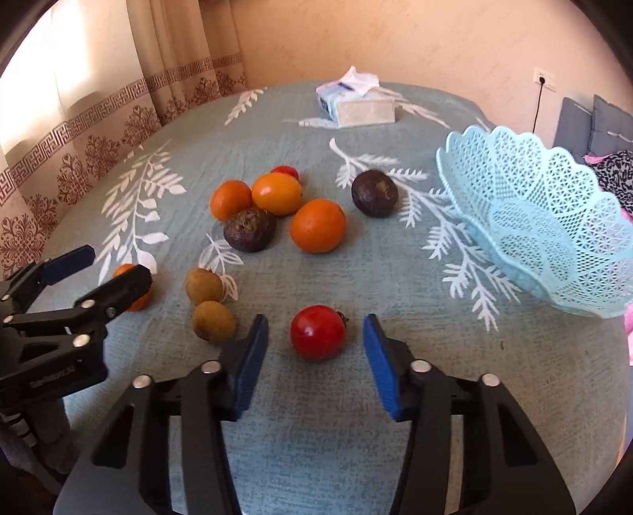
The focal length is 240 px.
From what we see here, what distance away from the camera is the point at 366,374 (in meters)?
0.12

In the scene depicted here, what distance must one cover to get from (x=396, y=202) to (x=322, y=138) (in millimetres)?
166

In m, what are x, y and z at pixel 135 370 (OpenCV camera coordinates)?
(-0.124, 0.076, 0.122)

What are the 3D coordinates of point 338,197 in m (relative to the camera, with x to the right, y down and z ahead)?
(0.022, -0.056, 0.213)

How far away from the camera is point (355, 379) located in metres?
0.12

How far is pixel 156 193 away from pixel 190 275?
0.21 meters

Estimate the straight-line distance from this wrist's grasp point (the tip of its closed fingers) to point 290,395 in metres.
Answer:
0.04

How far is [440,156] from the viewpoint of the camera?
0.15m

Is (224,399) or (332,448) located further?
(332,448)

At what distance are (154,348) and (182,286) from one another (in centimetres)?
5.5

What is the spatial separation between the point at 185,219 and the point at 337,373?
20.6 centimetres

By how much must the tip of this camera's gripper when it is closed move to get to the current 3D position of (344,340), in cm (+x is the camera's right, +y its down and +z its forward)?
(1.5, 0.5, -0.8)

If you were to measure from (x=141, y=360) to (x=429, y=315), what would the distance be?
194 mm

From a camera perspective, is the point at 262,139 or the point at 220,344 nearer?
the point at 220,344

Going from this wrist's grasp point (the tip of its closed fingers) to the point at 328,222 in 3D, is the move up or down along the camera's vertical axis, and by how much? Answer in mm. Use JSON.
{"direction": "up", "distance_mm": 61}

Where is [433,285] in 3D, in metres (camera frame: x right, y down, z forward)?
(0.079, 0.017, 0.145)

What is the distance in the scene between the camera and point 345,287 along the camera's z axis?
0.506ft

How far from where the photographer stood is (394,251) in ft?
0.55

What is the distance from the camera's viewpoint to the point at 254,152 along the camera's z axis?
0.957ft

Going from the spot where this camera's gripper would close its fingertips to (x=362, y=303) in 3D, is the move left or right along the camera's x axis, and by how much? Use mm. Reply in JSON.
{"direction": "right", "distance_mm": 29}

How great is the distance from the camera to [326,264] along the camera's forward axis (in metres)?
0.17

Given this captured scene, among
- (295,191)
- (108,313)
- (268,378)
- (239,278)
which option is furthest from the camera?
(295,191)

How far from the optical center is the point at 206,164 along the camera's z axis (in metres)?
0.29

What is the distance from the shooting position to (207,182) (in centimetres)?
26.2

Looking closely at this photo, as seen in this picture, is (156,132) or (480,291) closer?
(480,291)

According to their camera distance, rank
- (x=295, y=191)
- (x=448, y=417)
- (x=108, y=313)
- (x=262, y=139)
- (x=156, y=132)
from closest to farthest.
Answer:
(x=448, y=417) < (x=108, y=313) < (x=295, y=191) < (x=262, y=139) < (x=156, y=132)

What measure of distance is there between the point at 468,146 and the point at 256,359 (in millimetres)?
239
